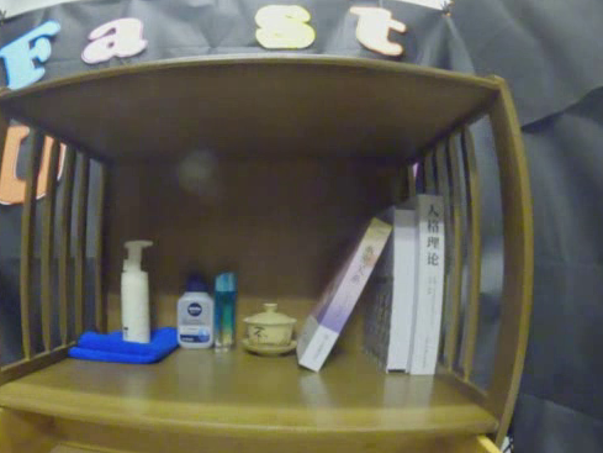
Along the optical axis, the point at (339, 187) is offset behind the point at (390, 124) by 6.8 inches.
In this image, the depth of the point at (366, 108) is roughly 16.5 inches.
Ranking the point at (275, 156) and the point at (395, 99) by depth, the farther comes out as the point at (275, 156).
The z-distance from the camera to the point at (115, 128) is 17.9 inches.
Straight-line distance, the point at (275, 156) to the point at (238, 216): 4.9 inches.
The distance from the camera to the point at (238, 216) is 24.4 inches.
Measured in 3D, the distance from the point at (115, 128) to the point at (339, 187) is 13.7 inches.
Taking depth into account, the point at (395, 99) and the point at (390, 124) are 2.9 inches apart.
